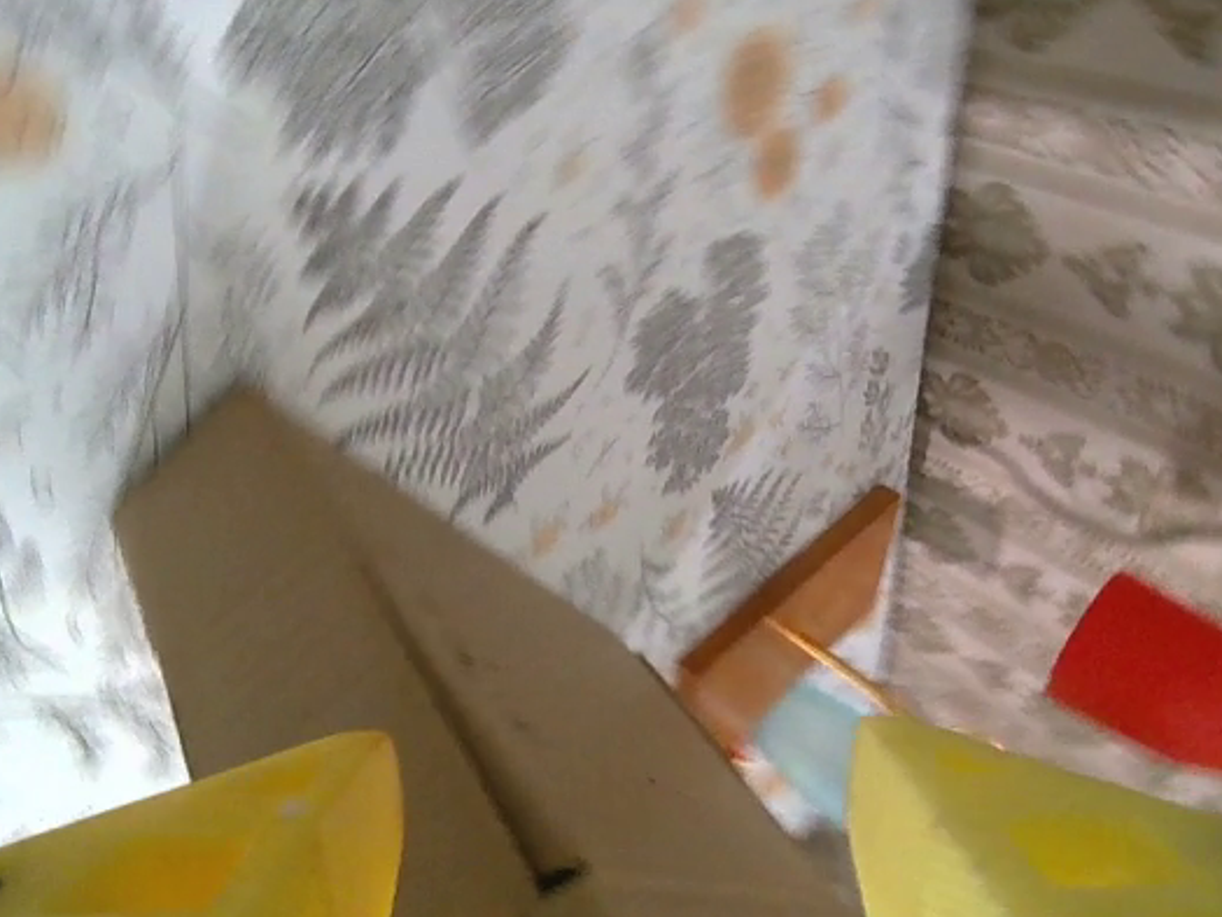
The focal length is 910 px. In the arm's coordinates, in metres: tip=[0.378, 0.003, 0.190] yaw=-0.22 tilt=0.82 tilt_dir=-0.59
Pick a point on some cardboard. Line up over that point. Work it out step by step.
Cardboard: pixel (591, 855)
Going straight down, the gripper lands at: (13, 214)
Gap right in the picture ≈ 0.012 m
Gap up in the picture ≈ -0.072 m
Picture right, in the arm's axes = (cos(yaw), sin(yaw)) = (cos(-0.22), sin(-0.22)) = (0.976, -0.218)
Picture up, in the arm's axes = (-sin(yaw), cos(yaw)) = (0.218, 0.976)
Move = gap right · picture right + gap up · picture up = 0.012 · (0.976, -0.218) + (-0.072) · (0.218, 0.976) = (-0.004, -0.073) m
New position = tip + move = (0.378, 0.003) + (-0.004, -0.073) = (0.374, -0.070) m
Distance to move = √((-0.004)² + (-0.073)²) = 0.073 m
Already lined up (within 0.02 m)? 0.073 ≥ 0.02, so no
